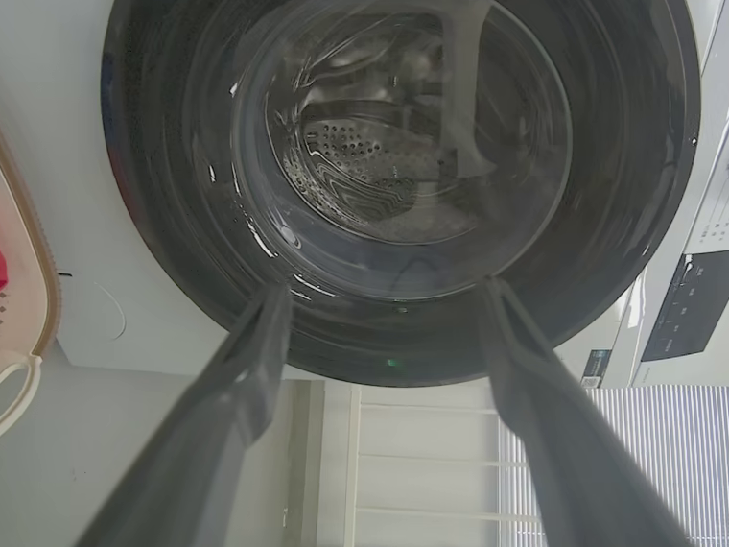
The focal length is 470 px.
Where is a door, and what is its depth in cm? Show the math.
Pixel: (167, 171)
Edge pixels: (110, 157), (693, 157)
Apparent span = 693 - 110 = 583 px
Actual span ~ 49.0 cm
Depth = focal length * actual span / apparent span = 470 * 49.0 / 583 = 39.5 cm
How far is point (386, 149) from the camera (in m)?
0.47
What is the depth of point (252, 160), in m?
0.47
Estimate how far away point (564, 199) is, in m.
0.43
